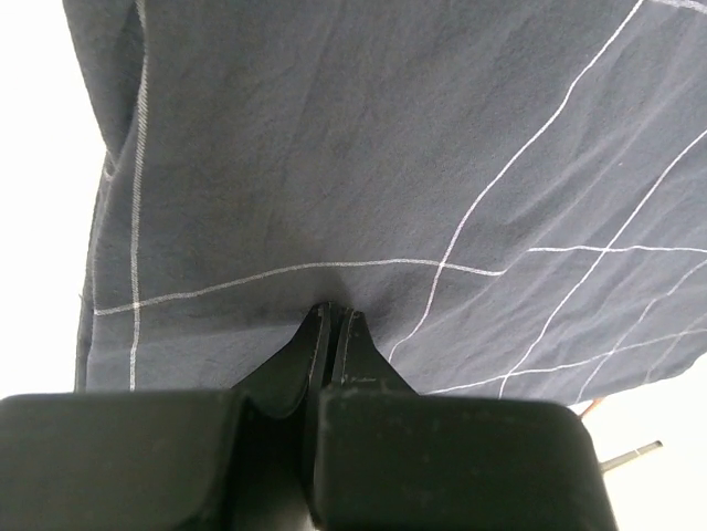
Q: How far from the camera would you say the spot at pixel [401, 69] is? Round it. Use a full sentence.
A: The estimated depth of the spot at pixel [401, 69] from the camera is 10 centimetres.
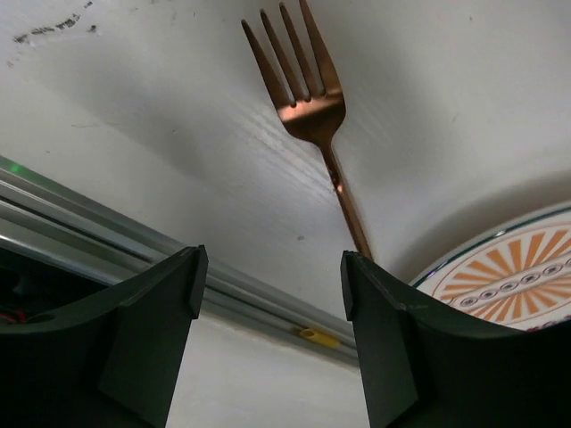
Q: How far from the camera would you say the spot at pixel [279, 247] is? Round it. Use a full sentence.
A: The estimated depth of the spot at pixel [279, 247] from the camera is 20 centimetres.
